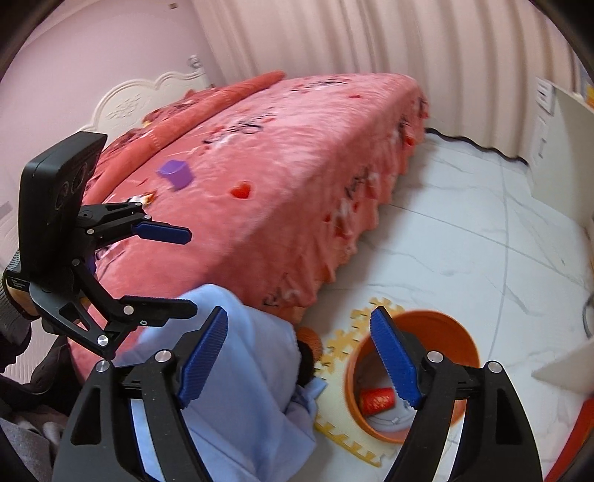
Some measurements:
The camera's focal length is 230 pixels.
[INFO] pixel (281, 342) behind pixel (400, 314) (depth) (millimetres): 87
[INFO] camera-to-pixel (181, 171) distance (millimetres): 452
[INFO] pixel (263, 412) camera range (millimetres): 250
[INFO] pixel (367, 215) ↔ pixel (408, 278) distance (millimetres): 270
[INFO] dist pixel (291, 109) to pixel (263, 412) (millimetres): 828
